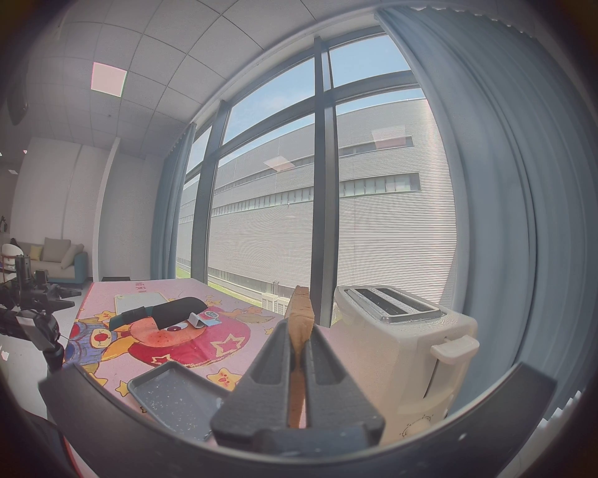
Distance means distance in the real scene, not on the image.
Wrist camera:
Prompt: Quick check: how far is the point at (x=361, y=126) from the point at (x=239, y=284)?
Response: Approximately 1.34 m

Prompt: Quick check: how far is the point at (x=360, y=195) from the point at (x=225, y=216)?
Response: Approximately 1.17 m

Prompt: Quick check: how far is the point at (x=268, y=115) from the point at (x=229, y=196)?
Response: Approximately 0.82 m

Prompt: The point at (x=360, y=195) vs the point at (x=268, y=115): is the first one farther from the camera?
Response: No

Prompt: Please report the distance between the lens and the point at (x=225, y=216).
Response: Approximately 1.39 m

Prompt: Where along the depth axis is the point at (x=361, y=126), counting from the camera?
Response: Approximately 0.72 m

